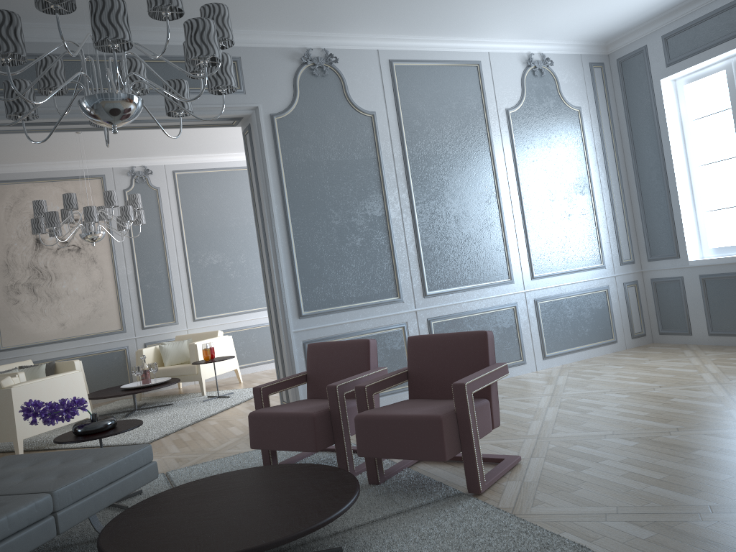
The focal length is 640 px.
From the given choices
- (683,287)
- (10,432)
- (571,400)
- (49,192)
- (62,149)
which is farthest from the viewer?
(49,192)

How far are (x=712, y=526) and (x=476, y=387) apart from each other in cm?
97

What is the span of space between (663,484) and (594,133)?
392cm

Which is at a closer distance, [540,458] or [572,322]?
[540,458]

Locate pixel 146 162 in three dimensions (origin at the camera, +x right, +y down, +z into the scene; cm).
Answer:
(-264, -121, 758)

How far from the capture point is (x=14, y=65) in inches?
81.4

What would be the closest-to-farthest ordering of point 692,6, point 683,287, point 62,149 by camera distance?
point 692,6 → point 683,287 → point 62,149

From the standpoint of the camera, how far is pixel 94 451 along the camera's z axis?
2.80 metres

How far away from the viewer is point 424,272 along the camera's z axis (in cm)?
484

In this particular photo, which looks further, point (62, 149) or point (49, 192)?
point (49, 192)

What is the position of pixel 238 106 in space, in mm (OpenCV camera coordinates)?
(-882, -1081, 4356)

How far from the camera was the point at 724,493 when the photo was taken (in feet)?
7.48

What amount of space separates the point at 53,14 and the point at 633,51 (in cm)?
499

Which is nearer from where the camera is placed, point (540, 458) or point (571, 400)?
point (540, 458)

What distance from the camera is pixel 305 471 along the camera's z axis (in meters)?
2.47

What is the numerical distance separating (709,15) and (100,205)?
6328mm

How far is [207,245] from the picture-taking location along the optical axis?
7.81 meters

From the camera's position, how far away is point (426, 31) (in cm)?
485

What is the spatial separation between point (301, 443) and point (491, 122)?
10.8 ft

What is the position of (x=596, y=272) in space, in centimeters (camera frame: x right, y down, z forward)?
(200, 6, 557)

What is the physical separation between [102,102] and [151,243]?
5478 mm

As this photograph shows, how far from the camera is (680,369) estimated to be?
449 centimetres

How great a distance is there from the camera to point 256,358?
794 cm
